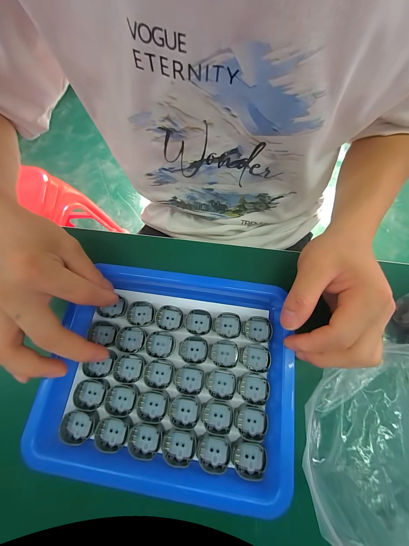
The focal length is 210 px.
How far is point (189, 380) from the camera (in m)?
0.188
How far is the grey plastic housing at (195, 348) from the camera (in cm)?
19.8
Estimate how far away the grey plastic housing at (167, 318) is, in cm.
20.9
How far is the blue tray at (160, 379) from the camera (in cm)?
19.2
